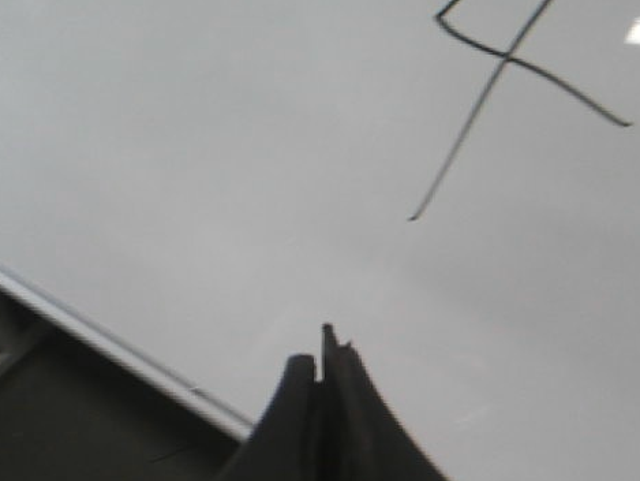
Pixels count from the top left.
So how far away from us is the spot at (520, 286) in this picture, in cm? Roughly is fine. approx. 38 cm
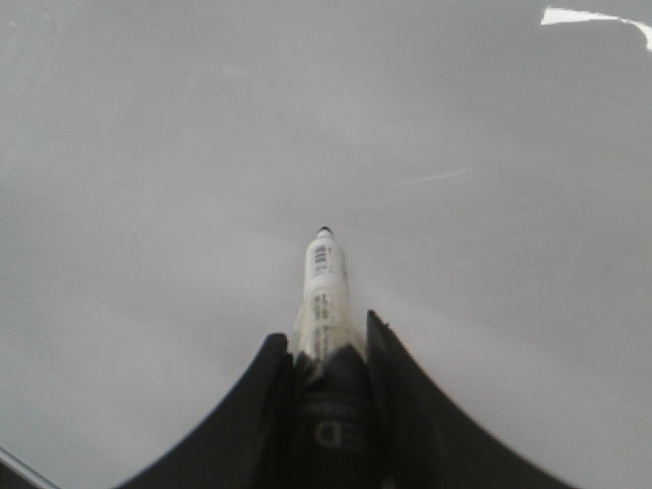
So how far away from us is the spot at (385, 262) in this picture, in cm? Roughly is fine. approx. 25 cm
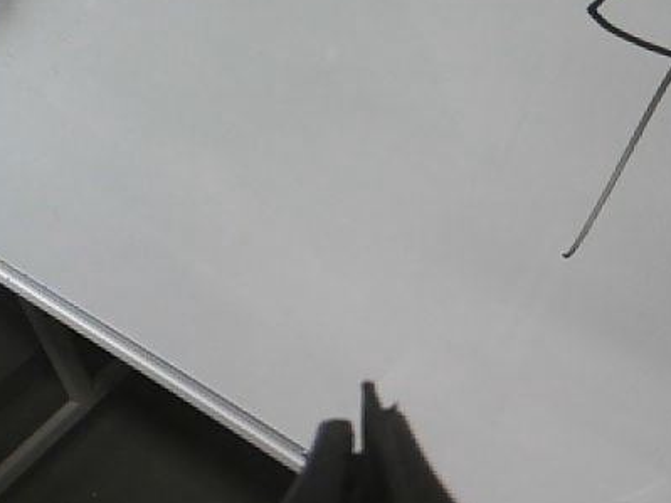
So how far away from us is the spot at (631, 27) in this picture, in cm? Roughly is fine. approx. 37 cm
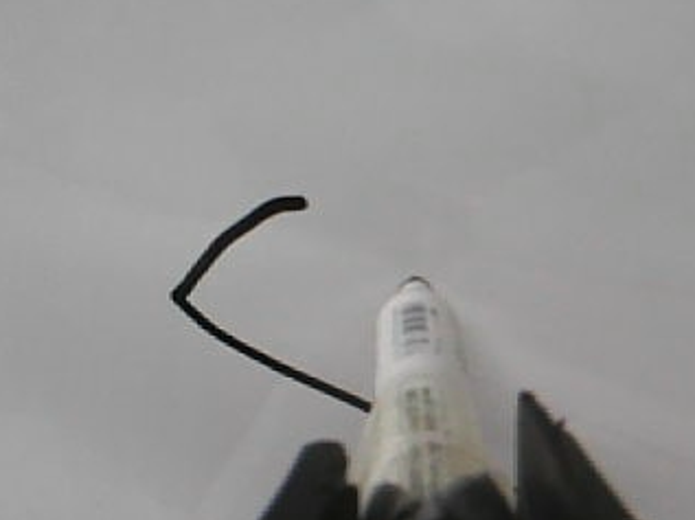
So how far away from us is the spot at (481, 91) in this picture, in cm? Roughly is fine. approx. 22 cm
